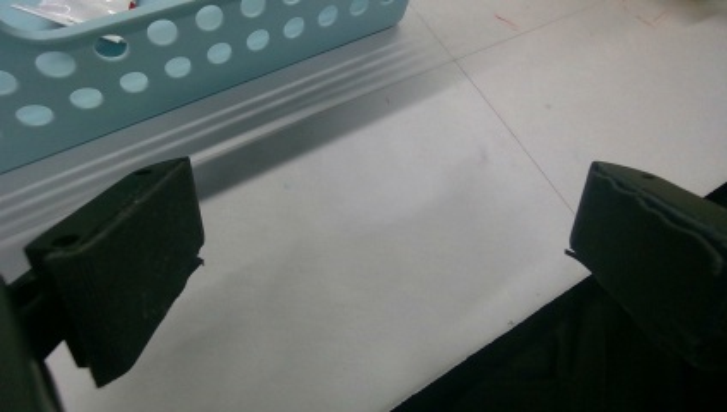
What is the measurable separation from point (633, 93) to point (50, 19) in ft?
0.849

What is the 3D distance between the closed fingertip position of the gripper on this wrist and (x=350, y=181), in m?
0.038

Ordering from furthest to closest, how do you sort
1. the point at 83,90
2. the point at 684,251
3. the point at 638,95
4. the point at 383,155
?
the point at 638,95
the point at 383,155
the point at 83,90
the point at 684,251

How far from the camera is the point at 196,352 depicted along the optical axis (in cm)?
11.6

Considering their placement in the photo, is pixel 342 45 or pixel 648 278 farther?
pixel 342 45

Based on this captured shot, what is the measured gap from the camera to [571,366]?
127 mm

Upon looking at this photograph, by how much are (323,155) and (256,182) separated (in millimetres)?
28

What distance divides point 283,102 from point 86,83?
0.218 feet

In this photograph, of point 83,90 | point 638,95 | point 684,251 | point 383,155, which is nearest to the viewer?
point 684,251

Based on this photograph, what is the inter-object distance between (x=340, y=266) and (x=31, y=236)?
0.103m

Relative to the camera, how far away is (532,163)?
0.516 ft

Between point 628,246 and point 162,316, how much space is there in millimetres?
88

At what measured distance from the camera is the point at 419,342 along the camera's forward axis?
12.5cm

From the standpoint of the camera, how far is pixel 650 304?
2.49 inches

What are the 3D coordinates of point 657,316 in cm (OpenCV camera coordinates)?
(4.9, 1.8, 6.2)

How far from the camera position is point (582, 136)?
166mm

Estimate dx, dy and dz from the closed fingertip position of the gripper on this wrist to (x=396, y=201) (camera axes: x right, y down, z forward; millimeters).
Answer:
(8, 3, 36)

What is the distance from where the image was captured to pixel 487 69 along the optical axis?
17.5 centimetres

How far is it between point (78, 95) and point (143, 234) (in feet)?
0.271

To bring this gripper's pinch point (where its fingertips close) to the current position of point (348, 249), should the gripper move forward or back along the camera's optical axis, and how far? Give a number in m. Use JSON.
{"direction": "forward", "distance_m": 0.026}

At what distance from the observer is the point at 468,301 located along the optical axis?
0.433 ft

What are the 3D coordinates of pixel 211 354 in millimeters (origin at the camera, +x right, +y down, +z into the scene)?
(-48, 46, 116)

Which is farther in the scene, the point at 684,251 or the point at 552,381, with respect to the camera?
the point at 552,381

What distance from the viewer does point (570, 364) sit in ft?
0.418

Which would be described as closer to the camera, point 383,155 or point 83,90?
point 83,90

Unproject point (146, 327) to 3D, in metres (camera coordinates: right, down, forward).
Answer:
(-0.039, 0.022, 0.066)

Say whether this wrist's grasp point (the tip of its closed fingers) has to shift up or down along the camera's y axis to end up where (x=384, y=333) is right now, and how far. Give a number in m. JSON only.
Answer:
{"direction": "down", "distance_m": 0.047}
